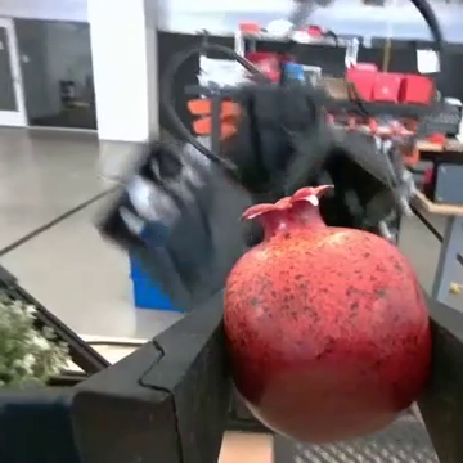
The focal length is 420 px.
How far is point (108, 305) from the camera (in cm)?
240.2
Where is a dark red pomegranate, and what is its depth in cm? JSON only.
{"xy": [328, 328], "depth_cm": 7.8}
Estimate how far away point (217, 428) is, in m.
0.08
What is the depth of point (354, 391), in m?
0.08
